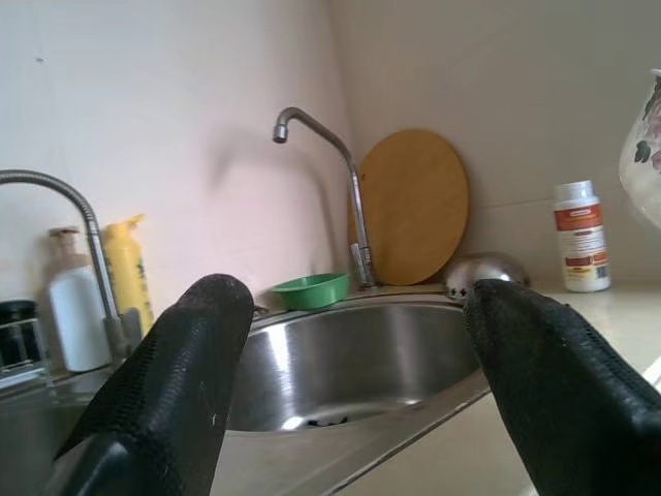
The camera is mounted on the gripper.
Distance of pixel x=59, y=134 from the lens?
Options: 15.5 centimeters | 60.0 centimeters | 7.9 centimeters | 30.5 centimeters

60.0 centimeters

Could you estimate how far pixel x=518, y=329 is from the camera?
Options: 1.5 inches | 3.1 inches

3.1 inches

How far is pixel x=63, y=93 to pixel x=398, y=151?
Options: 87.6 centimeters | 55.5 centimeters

55.5 centimeters

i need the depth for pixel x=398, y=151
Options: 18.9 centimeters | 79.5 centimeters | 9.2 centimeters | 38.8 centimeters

79.5 centimeters

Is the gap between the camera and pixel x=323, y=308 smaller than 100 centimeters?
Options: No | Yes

Yes

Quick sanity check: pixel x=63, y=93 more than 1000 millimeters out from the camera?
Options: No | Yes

No

